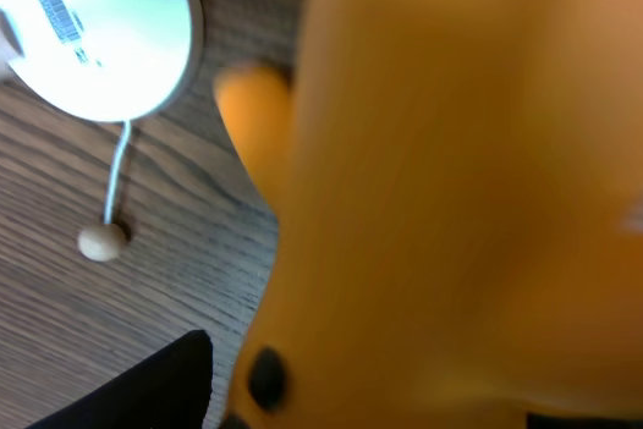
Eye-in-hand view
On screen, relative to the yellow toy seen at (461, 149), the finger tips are lower.
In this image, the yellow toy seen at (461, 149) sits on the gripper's right.
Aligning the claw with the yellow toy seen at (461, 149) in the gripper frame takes 2.5 cm to the right and 4.2 cm up.
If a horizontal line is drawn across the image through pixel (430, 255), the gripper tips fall below it.
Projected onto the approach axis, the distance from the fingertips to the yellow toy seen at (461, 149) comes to 2.6 cm.
